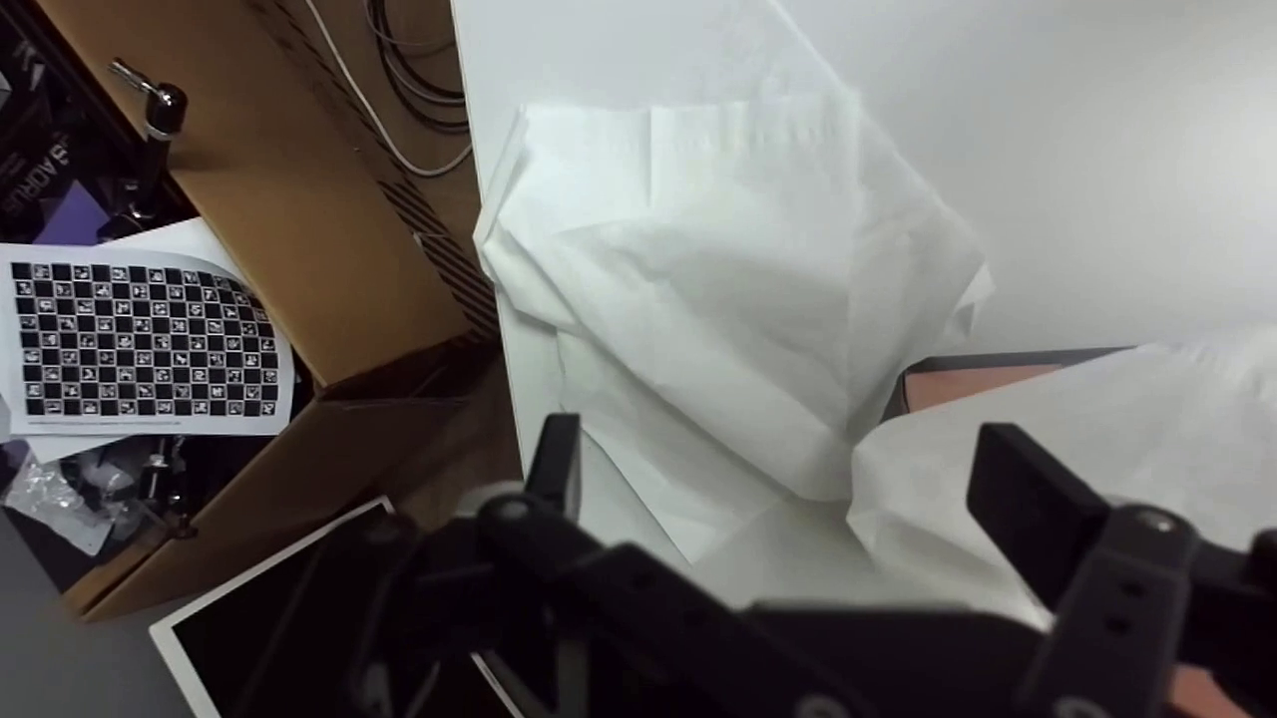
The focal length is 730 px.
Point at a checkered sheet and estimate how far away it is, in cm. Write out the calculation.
Location: (149, 339)
Endpoints: (147, 250), (147, 433)
Apparent size = 433 - 250 = 183 px
Physical size ≈ 21.0 cm
Depth = focal length · physical size / apparent size = 730 · 21.0 / 183 = 83.8 cm
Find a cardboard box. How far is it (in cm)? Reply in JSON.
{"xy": [290, 170], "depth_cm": 92.5}
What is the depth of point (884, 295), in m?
0.354
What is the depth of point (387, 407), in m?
0.914
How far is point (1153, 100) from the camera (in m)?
0.307
